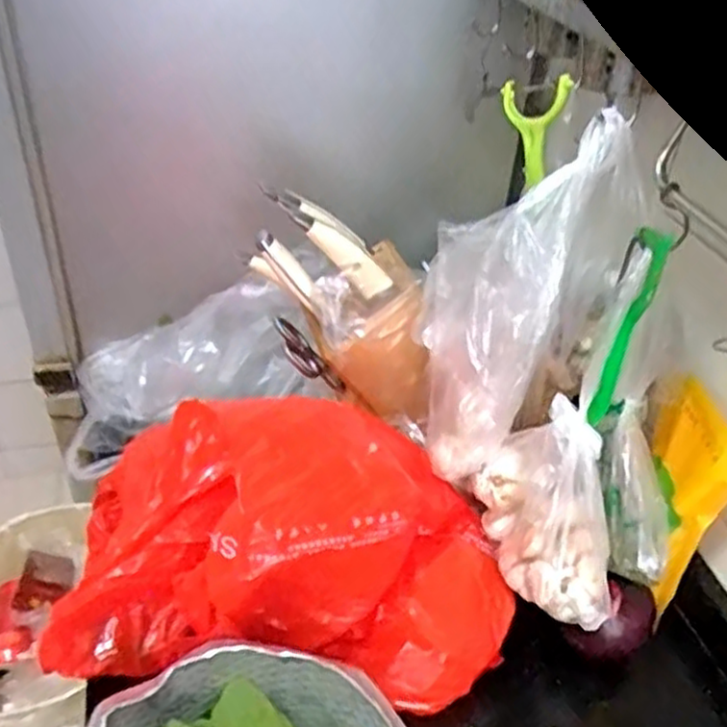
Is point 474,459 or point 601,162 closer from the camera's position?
point 601,162

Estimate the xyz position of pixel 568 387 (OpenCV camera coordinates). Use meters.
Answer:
(0.167, 0.019, 0.607)

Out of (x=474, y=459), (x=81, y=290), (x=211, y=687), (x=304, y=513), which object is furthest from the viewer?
(x=81, y=290)

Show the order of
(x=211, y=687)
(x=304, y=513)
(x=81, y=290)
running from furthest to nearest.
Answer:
(x=81, y=290)
(x=211, y=687)
(x=304, y=513)

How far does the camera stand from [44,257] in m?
0.816

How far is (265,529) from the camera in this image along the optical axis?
47.3cm

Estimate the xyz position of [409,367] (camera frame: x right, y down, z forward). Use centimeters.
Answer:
(4.4, 0.4, 71.0)

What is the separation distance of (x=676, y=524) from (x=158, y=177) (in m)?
0.633

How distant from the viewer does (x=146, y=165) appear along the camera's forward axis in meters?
0.816

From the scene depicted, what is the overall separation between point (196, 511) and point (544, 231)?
332mm

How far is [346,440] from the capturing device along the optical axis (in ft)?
1.714

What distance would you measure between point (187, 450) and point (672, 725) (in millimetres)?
487

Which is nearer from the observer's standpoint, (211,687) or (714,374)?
(211,687)

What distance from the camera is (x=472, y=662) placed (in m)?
0.590

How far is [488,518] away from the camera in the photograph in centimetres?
61.9

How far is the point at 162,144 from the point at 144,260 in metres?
0.162

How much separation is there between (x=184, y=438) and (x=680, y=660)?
0.485 metres

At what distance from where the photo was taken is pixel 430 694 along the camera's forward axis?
0.586 m

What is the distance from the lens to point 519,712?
27.18 inches

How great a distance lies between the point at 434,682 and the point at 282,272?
0.352 metres

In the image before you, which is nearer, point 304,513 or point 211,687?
point 304,513

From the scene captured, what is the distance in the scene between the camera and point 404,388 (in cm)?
72.8

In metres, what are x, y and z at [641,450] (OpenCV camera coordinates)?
(0.216, 0.067, 0.578)
